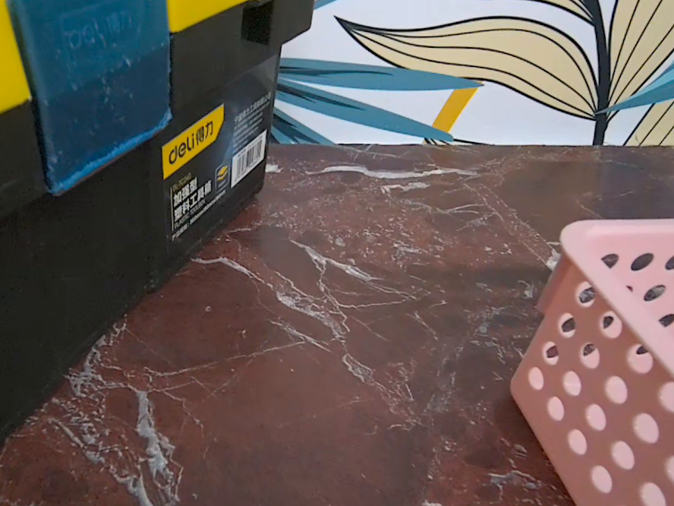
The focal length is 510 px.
what's the gap in depth from point (626, 387) to point (209, 189)
No need to be exact. Use a full sentence.
The depth gap between point (626, 387) and the farther point (209, 189) is 9 centimeters.
Point (341, 432) is how far from the camera? No need to be exact. Use a full sentence.
Point (341, 432) appears at a camera distance of 23 centimeters.
Compare the depth of point (412, 339) and point (364, 112). Which is farther? Use a full sentence.
Of point (412, 339) and point (364, 112), the one with the larger depth is point (364, 112).
What's the distance to point (618, 487) from the camera position? No need to be exact. Use a full sentence.
The z-distance from the camera to point (618, 487) is 20 centimeters.
Please tell me the depth of point (215, 249) as seen from the camera. No need to be exact. Use a full sentence.
Point (215, 249) has a depth from the camera of 31 centimeters.
